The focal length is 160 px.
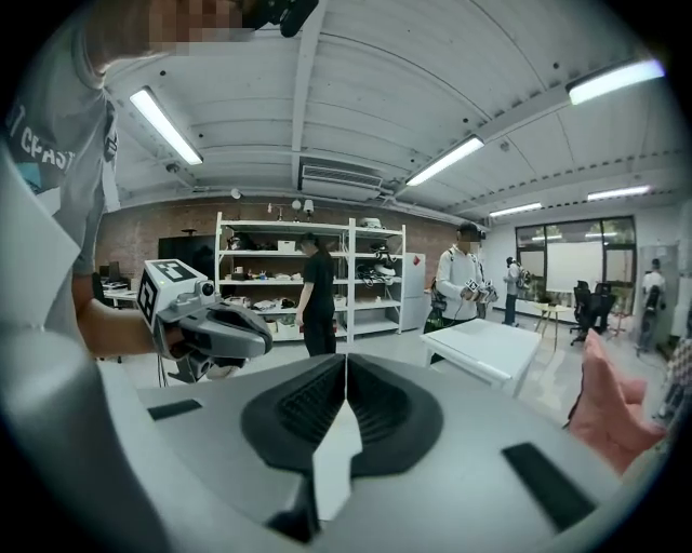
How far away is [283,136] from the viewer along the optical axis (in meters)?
1.585

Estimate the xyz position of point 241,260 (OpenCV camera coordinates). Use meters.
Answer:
(-1.752, -0.185, 2.452)

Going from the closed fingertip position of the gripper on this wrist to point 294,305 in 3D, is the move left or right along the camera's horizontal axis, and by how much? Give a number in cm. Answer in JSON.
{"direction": "left", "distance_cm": 75.8}

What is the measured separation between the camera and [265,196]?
8.535 feet

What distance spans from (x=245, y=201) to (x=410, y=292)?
3382 mm

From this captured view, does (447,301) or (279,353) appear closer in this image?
(447,301)

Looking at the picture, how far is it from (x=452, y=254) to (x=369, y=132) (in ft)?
5.452

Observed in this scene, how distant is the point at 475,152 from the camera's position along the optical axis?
1.574 meters

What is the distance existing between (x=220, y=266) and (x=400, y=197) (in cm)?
386.0

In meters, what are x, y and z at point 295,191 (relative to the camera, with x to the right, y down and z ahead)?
(-0.896, -1.426, 2.649)

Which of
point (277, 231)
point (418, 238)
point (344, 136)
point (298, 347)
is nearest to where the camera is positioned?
point (344, 136)

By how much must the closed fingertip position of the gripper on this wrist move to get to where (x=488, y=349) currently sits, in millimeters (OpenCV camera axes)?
(798, 380, 577)

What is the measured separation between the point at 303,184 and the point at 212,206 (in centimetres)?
171.3

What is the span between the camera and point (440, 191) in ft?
9.538

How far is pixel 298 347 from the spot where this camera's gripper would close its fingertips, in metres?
2.466

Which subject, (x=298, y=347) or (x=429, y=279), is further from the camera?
(x=429, y=279)

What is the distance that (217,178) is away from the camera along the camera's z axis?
2237mm

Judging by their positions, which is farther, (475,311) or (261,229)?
(261,229)

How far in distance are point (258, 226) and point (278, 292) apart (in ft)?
3.612

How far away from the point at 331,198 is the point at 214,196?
6.903ft

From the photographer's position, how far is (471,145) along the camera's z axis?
1111mm

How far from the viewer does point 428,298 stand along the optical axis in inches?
117.49

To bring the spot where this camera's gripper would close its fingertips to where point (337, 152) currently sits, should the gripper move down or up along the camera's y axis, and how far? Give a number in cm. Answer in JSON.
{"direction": "up", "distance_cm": 172.0}

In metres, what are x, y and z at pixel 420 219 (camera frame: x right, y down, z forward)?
(1.765, -1.248, 3.596)

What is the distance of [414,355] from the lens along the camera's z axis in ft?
6.525

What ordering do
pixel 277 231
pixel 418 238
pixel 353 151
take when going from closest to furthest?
pixel 353 151, pixel 277 231, pixel 418 238

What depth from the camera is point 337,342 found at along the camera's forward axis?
2.420 metres
